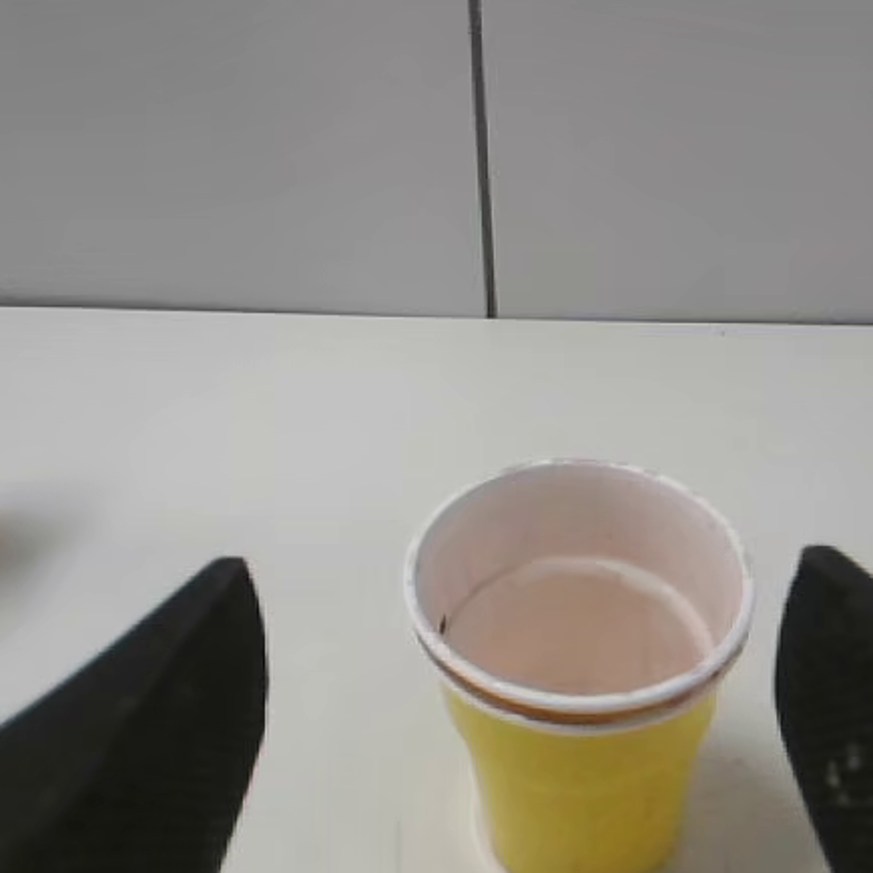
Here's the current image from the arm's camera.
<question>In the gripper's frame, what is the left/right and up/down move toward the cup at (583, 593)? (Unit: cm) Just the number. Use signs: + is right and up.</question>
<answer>(1.5, -6.1)</answer>
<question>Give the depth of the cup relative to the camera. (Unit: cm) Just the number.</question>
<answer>23.8</answer>
